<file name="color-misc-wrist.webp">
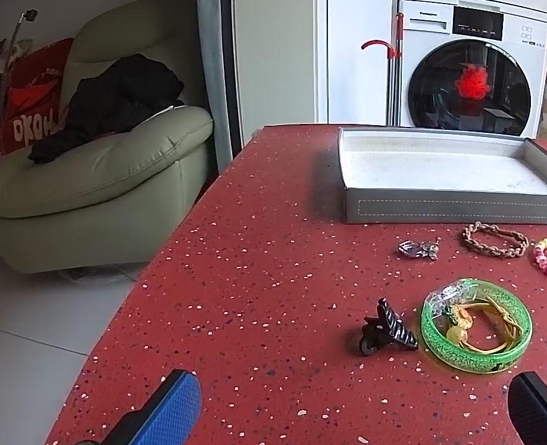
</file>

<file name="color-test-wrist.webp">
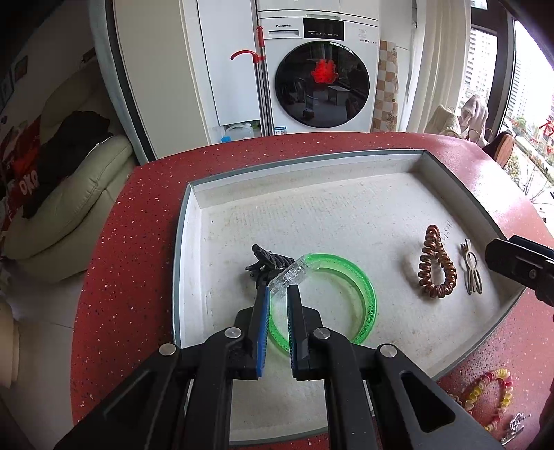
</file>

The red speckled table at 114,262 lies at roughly 18.5 cm from the camera.
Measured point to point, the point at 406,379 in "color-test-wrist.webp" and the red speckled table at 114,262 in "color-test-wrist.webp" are 26.3 cm apart.
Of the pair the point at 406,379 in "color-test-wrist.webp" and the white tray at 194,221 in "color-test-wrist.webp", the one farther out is the white tray at 194,221 in "color-test-wrist.webp".
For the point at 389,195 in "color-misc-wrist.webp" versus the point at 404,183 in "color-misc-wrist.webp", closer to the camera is the point at 389,195 in "color-misc-wrist.webp".
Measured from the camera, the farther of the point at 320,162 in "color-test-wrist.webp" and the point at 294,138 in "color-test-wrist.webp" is the point at 294,138 in "color-test-wrist.webp".
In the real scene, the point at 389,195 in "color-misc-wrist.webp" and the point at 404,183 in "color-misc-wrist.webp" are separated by 9.6 cm, point to point.
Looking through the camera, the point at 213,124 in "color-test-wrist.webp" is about 91.2 cm away.
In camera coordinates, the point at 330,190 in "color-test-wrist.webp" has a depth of 21.8 cm.
